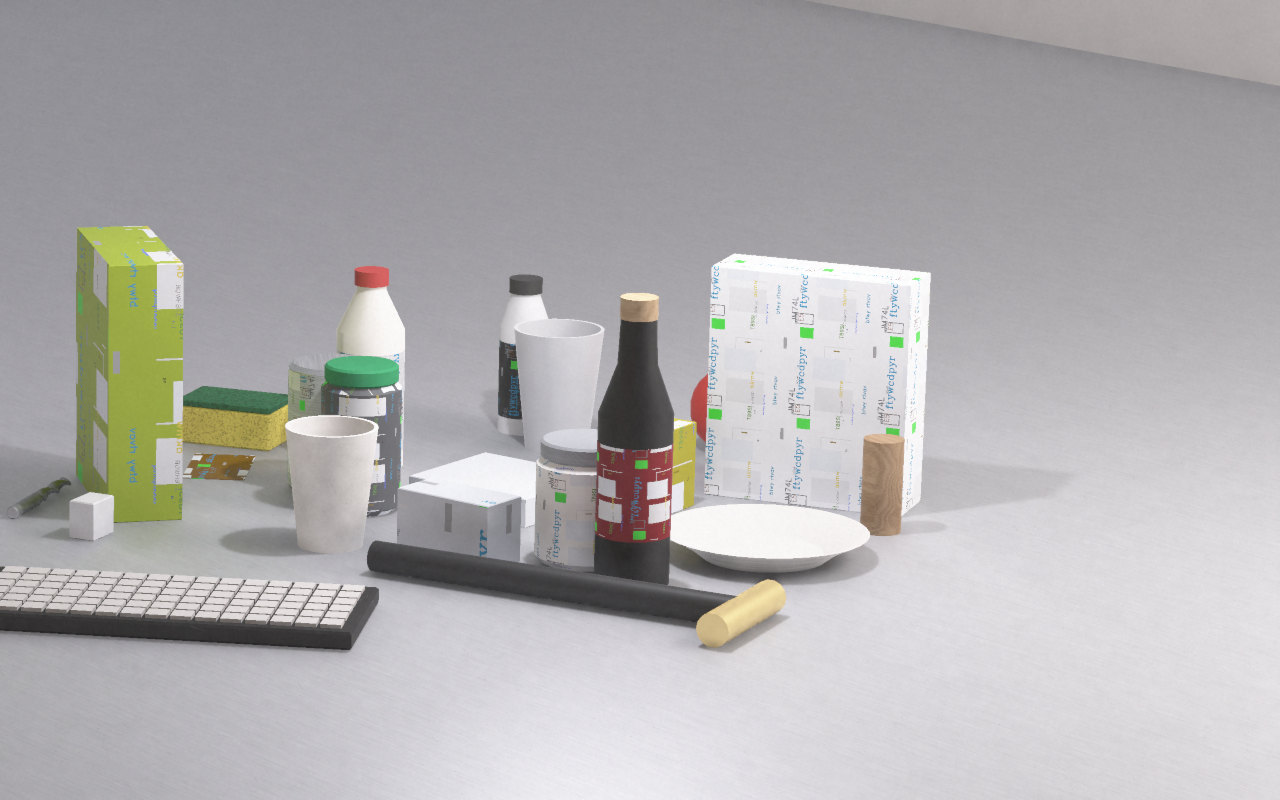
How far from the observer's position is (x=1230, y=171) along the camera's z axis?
538.3 cm

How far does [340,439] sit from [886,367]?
0.482m

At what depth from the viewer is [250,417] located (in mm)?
3858

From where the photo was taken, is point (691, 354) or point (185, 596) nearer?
point (185, 596)

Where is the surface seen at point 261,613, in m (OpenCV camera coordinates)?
(-0.285, 0.161, 3.303)

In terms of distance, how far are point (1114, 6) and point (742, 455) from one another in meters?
2.666

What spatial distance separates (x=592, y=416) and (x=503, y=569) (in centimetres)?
61.5

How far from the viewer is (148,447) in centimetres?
360.4

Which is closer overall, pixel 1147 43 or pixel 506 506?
pixel 506 506

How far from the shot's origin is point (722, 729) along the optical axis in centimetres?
311.0

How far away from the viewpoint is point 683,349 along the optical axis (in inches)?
169.84

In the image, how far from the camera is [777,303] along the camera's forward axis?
12.137 ft

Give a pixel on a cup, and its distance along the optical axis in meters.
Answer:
(331,480), 3.517 meters

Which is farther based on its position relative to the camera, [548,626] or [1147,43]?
[1147,43]

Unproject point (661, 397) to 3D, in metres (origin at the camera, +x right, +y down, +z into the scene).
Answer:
(0.017, -0.002, 3.434)

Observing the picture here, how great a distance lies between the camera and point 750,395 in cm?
372.5

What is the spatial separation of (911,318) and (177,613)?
28.43 inches

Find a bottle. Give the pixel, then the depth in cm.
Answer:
(635, 454), 342.8 cm

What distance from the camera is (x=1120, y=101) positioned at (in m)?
5.883
